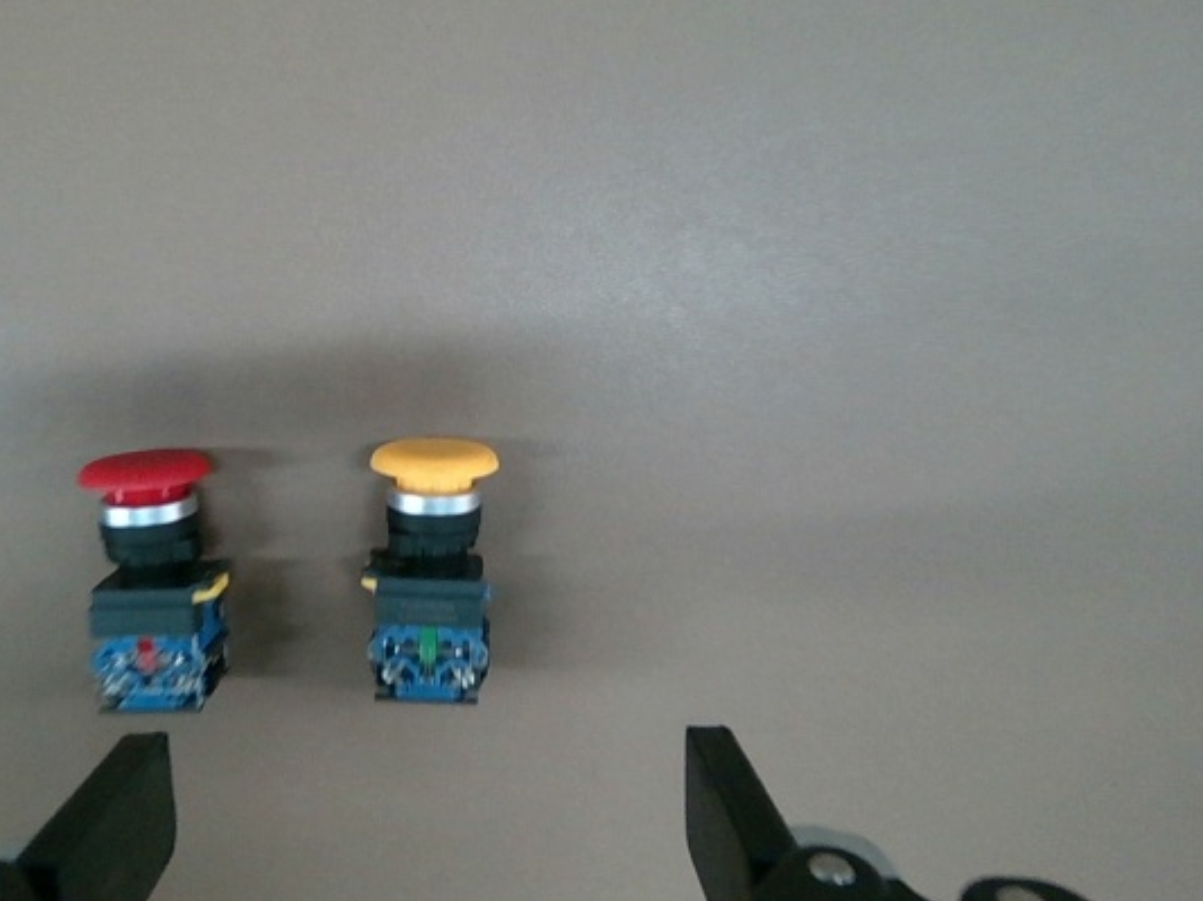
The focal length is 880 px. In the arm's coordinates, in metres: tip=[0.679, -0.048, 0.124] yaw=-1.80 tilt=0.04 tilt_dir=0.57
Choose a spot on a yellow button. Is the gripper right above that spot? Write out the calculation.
Yellow button: at (429, 558)
Going straight down, the gripper lands at: (456, 595)
Offset right in the picture: about -0.009 m
Offset up in the picture: about 0.011 m
Picture right, in the arm's axes = (cos(yaw), sin(yaw)) = (cos(-1.80), sin(-1.80)) = (-0.227, -0.974)
Picture up, in the arm's axes = (-sin(yaw), cos(yaw)) = (0.974, -0.227)
Move = offset right * picture right + offset up * picture up = -0.009 * (-0.227, -0.974) + 0.011 * (0.974, -0.227) = (0.013, 0.006) m
Target = tip + move = (0.679, -0.048) + (0.013, 0.006) = (0.692, -0.042) m
Length of the move = sqrt(0.013^2 + 0.006^2) = 0.014 m
Lined up (within 0.02 m)? 0.014 < 0.02, so yes
